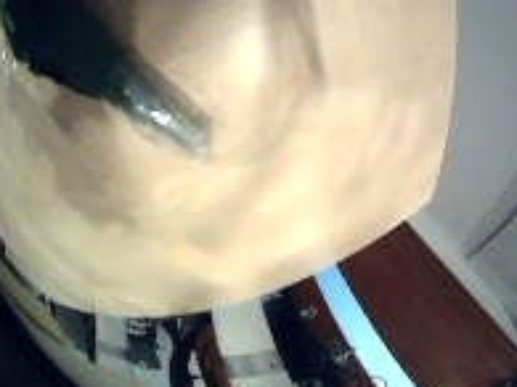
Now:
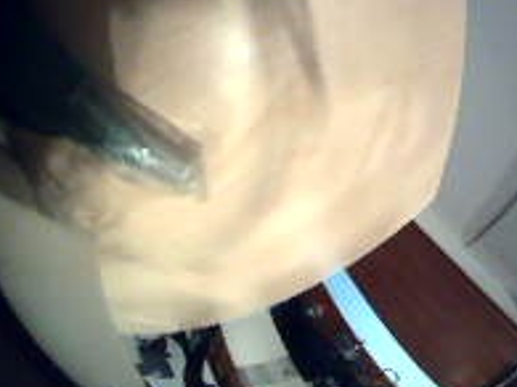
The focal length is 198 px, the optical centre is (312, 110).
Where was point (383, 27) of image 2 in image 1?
[377, 23]
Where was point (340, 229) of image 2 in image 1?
[336, 219]
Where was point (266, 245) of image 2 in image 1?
[262, 227]
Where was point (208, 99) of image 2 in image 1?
[220, 76]
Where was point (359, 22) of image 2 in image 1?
[355, 18]
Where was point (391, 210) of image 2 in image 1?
[387, 207]
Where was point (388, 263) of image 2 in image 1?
[386, 270]
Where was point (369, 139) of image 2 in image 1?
[364, 128]
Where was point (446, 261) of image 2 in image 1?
[445, 270]
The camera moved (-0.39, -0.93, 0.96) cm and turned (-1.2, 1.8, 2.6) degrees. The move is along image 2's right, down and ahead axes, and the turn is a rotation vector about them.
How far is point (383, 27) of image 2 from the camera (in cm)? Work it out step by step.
In image 1: (377, 23)
Lens distortion: too large to triangulate
Depth by eye ≈ 8.0 cm
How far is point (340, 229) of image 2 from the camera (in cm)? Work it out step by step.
In image 1: (336, 219)
Lens distortion: too large to triangulate
Depth by eye ≈ 14.8 cm
